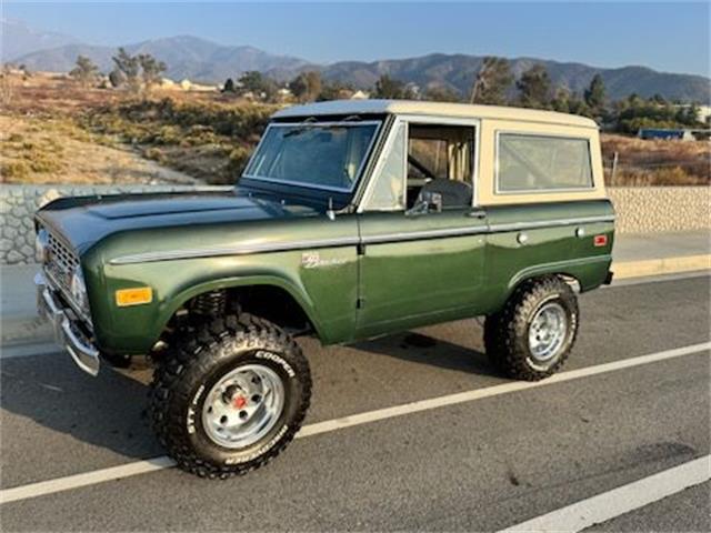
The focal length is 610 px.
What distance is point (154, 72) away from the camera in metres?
60.6

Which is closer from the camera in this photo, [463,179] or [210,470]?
[210,470]

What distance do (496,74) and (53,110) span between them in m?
30.1

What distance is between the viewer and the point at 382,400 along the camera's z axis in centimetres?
440

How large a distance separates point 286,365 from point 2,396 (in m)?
2.18

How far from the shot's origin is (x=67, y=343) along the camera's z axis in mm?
3420

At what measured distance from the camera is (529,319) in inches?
182

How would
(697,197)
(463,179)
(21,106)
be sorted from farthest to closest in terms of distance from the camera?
(21,106) > (697,197) > (463,179)

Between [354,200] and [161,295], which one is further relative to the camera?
[354,200]

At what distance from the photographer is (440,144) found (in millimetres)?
5148

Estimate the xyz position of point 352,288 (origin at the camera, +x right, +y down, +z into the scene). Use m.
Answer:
(-0.02, 0.13, 3.73)

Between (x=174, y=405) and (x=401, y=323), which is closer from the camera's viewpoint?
(x=174, y=405)

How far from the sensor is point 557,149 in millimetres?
4906

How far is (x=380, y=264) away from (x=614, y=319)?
4.05 m

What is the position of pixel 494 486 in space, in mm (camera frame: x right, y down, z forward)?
(770, 1217, 3379)

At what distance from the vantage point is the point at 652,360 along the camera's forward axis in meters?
5.51

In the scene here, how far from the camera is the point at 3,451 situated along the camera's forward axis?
354 centimetres

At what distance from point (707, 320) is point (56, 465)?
21.8ft

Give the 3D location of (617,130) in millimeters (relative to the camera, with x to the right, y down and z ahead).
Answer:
(26076, -13564, 61000)

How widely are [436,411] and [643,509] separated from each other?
56.4 inches

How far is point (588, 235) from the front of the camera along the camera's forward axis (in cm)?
496

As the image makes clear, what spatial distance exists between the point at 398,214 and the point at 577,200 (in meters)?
1.90

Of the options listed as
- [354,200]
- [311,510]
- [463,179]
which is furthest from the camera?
[463,179]
